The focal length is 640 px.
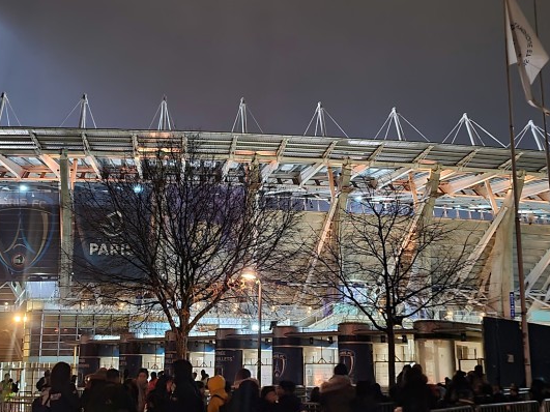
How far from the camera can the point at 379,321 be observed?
126 ft

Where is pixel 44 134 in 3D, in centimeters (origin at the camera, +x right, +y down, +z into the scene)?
(-1644, -515, 4448)

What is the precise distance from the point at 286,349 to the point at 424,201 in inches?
1136

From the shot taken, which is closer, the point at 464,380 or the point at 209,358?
the point at 464,380

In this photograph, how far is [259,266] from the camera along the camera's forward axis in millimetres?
22167

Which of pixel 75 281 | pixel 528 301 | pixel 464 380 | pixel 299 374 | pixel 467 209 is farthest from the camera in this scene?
pixel 467 209

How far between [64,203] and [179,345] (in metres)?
31.4

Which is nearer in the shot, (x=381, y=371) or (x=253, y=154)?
(x=381, y=371)

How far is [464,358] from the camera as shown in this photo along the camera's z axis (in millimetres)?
24336

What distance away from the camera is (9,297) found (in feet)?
166

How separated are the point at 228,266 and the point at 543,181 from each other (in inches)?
1701

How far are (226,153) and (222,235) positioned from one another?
91.1ft

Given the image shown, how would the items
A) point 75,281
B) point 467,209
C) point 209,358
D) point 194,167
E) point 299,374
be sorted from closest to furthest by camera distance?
1. point 194,167
2. point 299,374
3. point 209,358
4. point 75,281
5. point 467,209

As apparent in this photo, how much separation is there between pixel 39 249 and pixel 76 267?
634 inches

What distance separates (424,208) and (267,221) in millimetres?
29261

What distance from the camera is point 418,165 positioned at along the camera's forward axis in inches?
2036

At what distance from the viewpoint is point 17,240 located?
48.9 meters

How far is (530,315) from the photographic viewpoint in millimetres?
59181

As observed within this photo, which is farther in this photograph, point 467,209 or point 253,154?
point 467,209

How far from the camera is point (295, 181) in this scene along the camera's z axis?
2166 inches

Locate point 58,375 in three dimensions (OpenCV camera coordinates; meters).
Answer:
(-3.15, 2.47, 9.01)

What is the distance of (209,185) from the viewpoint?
19.8 metres

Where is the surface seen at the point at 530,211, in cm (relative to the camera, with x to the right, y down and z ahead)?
(2549, 65, 6858)
